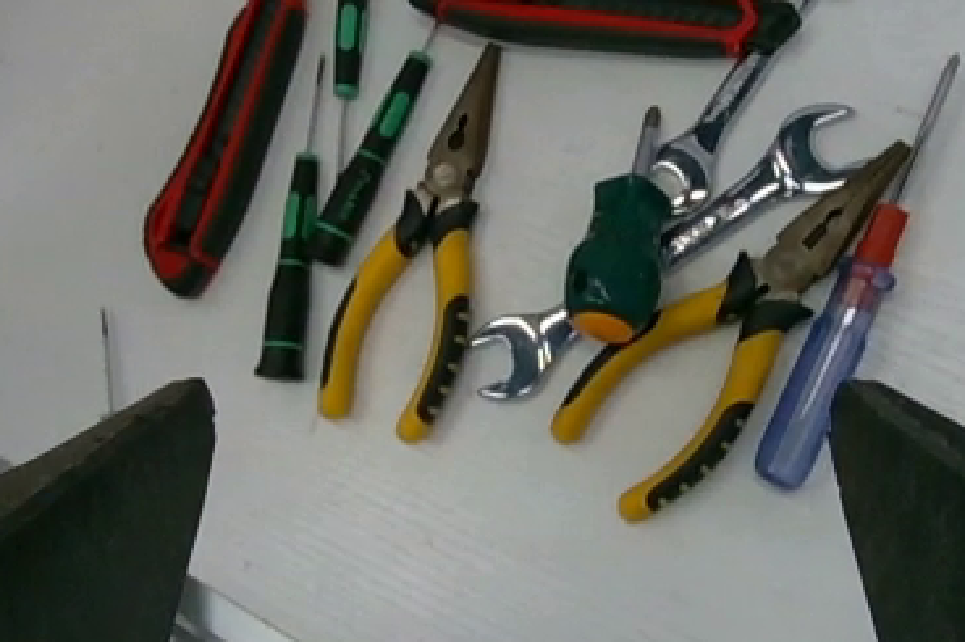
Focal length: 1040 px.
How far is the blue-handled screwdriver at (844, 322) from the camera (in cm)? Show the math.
Actual span ≈ 16.2 cm
Opposite edges: (773, 484), (959, 62)
Apparent span = √((959 - 773)² + (484 - 62)²) = 461 px
Depth = focal length × actual span / apparent span = 1040 × 16.2 / 461 = 36.5 cm
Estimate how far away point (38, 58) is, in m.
0.516
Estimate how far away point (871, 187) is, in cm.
35.7
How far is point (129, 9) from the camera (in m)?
0.505
